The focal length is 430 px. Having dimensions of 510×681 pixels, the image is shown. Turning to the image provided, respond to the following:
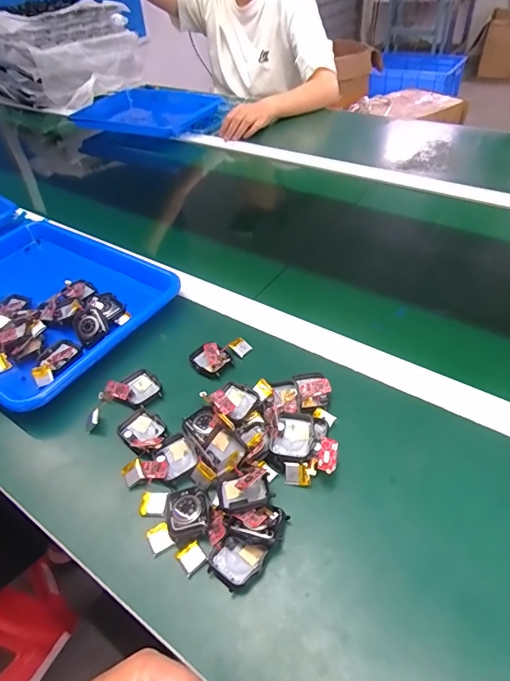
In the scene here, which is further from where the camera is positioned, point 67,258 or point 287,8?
point 287,8

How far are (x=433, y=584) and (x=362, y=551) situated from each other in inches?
2.14

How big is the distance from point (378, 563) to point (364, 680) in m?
0.076

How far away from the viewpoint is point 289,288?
575 millimetres

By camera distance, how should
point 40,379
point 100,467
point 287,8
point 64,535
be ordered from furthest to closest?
point 287,8
point 40,379
point 100,467
point 64,535

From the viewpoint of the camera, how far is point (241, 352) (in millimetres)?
485

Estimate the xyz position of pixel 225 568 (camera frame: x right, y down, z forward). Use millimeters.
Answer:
(-23, 176, 330)

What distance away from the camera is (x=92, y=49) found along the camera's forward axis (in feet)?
4.004

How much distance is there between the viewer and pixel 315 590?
0.320m

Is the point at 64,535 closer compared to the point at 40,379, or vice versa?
the point at 64,535

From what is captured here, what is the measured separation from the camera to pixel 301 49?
3.506ft

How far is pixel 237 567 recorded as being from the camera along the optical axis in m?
0.332

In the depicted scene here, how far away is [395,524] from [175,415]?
22.6cm

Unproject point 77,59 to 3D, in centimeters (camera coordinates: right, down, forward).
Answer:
(-49.9, -78.8, 120.8)

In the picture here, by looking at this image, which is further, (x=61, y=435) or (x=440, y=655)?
(x=61, y=435)

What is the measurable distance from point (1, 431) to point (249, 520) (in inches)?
11.14

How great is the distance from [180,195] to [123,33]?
475 mm

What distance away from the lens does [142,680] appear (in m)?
0.271

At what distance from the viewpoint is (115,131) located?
1.074 metres

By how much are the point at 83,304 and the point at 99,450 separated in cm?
20.0

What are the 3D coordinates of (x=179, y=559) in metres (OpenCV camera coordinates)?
(-0.060, 0.173, 0.338)

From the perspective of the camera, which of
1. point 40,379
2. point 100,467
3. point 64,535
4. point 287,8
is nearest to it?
point 64,535

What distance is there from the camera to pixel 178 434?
1.353ft
